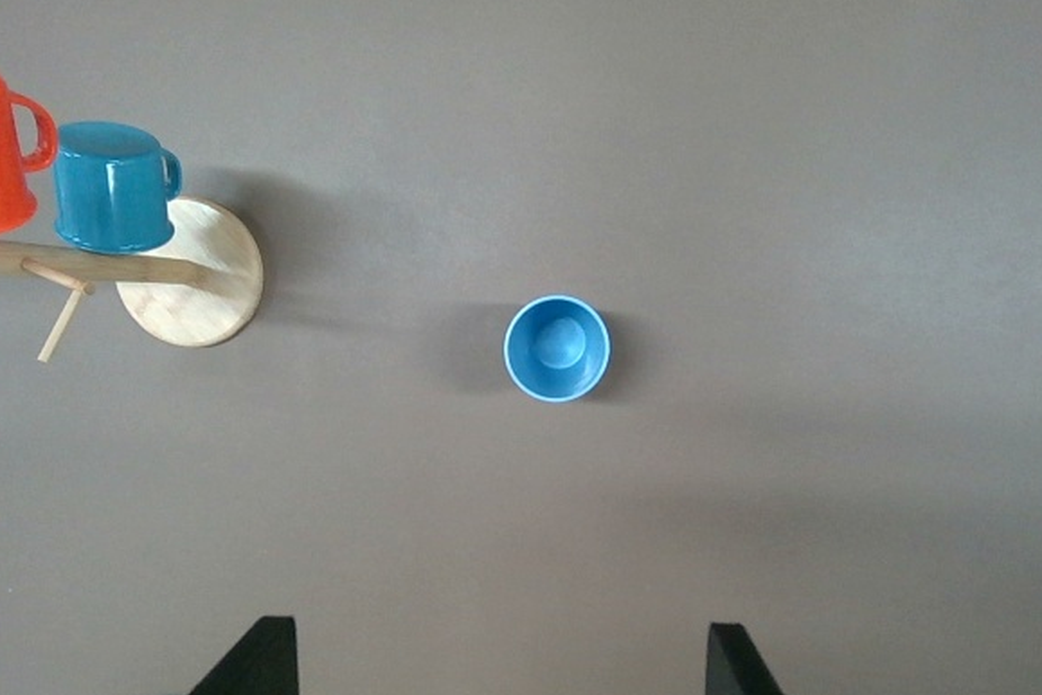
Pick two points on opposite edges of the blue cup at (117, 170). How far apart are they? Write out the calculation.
True span: about 8.9 cm
Opposite edges: (117, 125), (117, 252)
Span in the image = 252 - 125 = 127 px
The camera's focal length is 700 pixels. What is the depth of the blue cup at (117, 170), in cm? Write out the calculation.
Distance = focal length * true span / span in the image = 700 * 8.9 / 127 = 49.1 cm
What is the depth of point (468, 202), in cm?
61.1
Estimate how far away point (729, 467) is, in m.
0.636
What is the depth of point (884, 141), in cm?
59.2
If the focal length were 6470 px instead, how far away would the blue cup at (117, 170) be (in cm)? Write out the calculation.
Distance = focal length * true span / span in the image = 6470 * 8.9 / 127 = 453.4 cm
